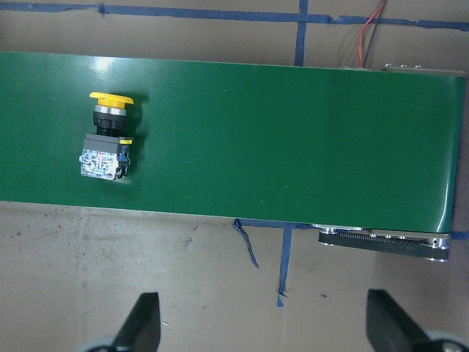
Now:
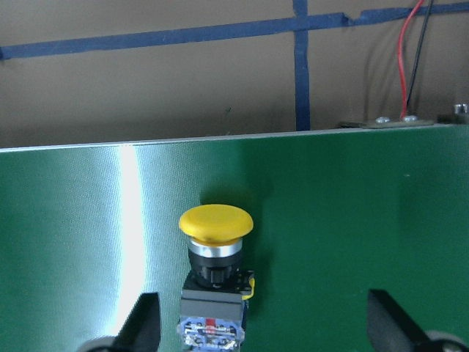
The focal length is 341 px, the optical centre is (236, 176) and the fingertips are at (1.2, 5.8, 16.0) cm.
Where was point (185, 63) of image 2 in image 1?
[226, 31]
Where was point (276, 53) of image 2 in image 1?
[285, 33]
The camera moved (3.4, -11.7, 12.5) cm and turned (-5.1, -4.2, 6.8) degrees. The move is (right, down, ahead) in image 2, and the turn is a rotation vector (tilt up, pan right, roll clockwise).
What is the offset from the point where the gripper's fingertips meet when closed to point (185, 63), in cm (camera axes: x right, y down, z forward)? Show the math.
Match in image 1: (226, 31)
Lens distortion: small
Without the rotation = (226, 31) rotated by (5.1, 4.2, -6.8) degrees = (231, -5)
Parallax in y = -5 - 63 = -68 px
Pixels from centre = -5 - 176 = -181 px
Depth = (focal length * move down - pixels from centre * move ahead) / parallax = (341 * (-11.7) - (-181) * 12.5) / (-68) = (-3989.7 - (-2262.5)) / (-68) = -1727.2 / (-68) = 25.4 cm
Right of the camera = (x - centre x) * depth / focal length = (185 - 236) * 25.4 / 341 = -3.8 cm
Down from the camera = (y - centre y) * depth / focal length = (63 - 176) * 25.4 / 341 = -8.4 cm
Offset = (right, down, depth) - fingertips = (-3.8, -8.4, 25.4) - (1.2, 5.8, 16.0) = (-5.0, -14.2, 9.4) cm
Between the fingers? no
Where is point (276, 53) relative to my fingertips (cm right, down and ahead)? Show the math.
Match in image 1: (285, 33)
Lens distortion: small
Without the rotation = (285, 33) rotated by (5.1, 4.2, -6.8) degrees = (293, -13)
Parallax in y = -13 - 53 = -66 px
Pixels from centre = -13 - 176 = -189 px
Depth = (focal length * move down - pixels from centre * move ahead) / parallax = (341 * (-11.7) - (-189) * 12.5) / (-66) = (-3989.7 - (-2362.5)) / (-66) = -1627.2 / (-66) = 24.7 cm
Right of the camera = (x - centre x) * depth / focal length = (276 - 236) * 24.7 / 341 = 2.9 cm
Down from the camera = (y - centre y) * depth / focal length = (53 - 176) * 24.7 / 341 = -8.9 cm
Offset = (right, down, depth) - fingertips = (2.9, -8.9, 24.7) - (1.2, 5.8, 16.0) = (1.7, -14.7, 8.7) cm
Between the fingers? no
